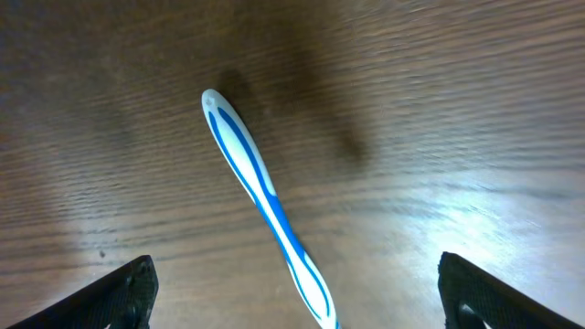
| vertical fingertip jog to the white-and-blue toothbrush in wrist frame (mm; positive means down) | -32 |
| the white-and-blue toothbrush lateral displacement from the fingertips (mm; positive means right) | -23 |
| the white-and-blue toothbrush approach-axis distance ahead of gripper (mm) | 39 |
